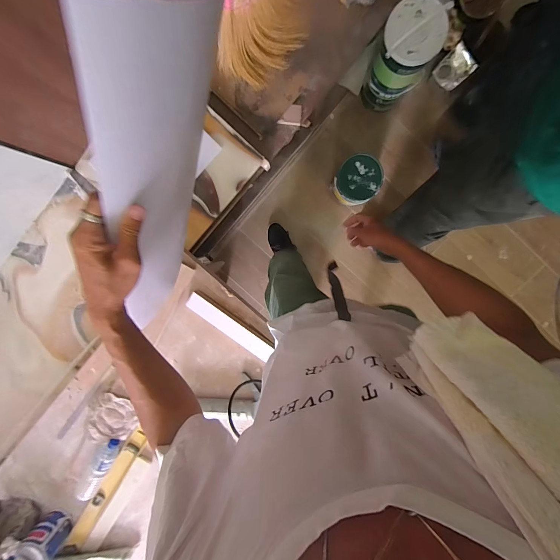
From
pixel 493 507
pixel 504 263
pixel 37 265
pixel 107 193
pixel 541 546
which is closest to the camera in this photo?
pixel 541 546

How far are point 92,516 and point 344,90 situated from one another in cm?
179.4

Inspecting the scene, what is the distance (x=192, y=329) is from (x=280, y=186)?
0.769 meters

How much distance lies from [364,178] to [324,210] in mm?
273

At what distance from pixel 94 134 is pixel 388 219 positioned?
1107 mm

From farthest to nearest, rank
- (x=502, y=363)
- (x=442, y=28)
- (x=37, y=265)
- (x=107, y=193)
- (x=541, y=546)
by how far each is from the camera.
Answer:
1. (x=37, y=265)
2. (x=442, y=28)
3. (x=107, y=193)
4. (x=502, y=363)
5. (x=541, y=546)

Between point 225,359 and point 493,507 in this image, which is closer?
point 493,507

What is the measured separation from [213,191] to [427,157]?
3.149 feet

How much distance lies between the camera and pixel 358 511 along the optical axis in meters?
0.175

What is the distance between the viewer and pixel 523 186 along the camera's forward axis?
55.0 cm

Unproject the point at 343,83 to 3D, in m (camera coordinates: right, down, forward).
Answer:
(0.257, -0.793, 1.214)

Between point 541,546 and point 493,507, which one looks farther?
point 493,507

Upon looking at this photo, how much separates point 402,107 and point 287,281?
3.586ft

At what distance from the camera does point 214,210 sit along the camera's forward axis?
0.917 metres

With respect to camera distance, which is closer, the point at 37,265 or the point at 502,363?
the point at 502,363

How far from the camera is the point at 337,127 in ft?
4.211

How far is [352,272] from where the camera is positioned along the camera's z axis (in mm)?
1351

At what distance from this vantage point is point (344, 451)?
0.228m

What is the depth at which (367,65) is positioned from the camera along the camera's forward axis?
1.162 metres

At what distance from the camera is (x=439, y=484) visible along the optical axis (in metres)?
0.178

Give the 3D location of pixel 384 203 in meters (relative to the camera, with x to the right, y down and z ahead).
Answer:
(0.462, -0.337, 1.324)

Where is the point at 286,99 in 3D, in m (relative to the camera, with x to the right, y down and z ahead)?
(0.019, -0.546, 0.911)

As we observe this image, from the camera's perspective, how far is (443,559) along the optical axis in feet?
0.486
